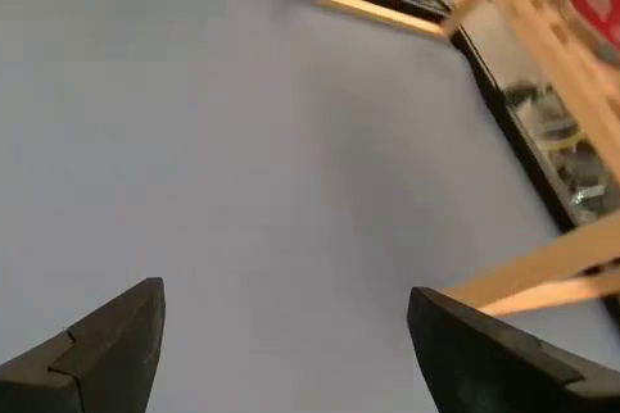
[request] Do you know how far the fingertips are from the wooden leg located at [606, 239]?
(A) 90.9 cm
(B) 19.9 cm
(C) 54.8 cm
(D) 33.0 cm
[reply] B
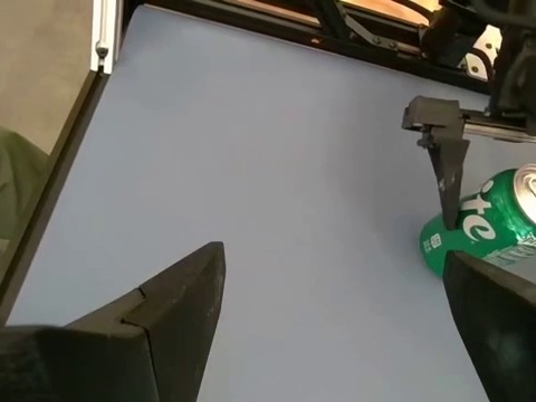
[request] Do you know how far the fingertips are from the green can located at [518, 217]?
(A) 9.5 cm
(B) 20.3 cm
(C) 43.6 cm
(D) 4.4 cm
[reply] B
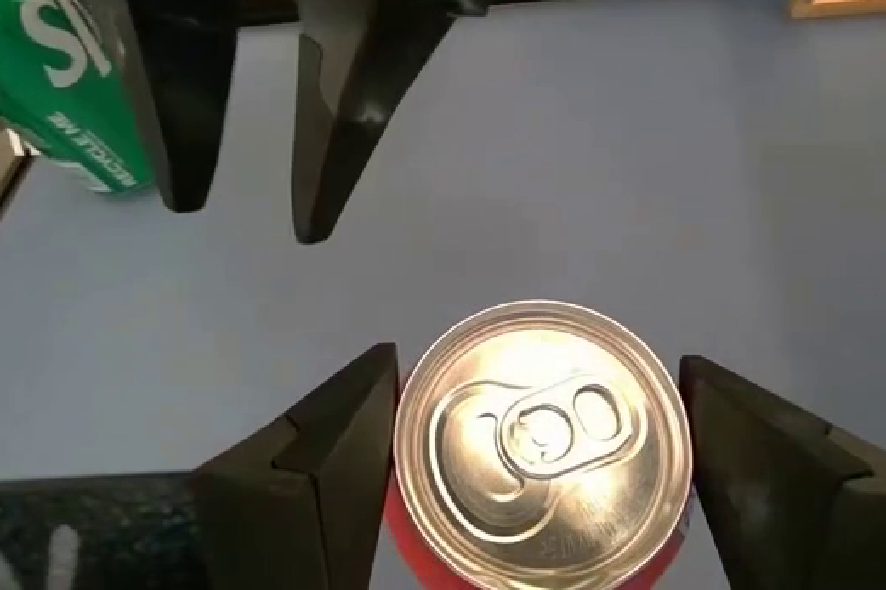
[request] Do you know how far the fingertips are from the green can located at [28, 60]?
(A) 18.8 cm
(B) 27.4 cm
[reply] B
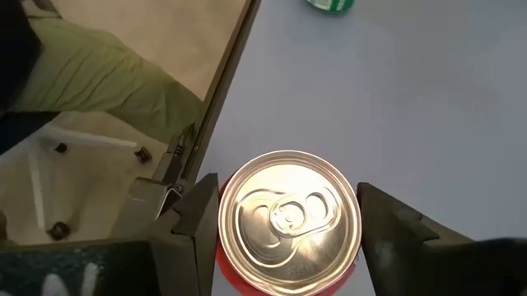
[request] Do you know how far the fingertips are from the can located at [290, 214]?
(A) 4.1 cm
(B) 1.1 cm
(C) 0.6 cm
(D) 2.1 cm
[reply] D
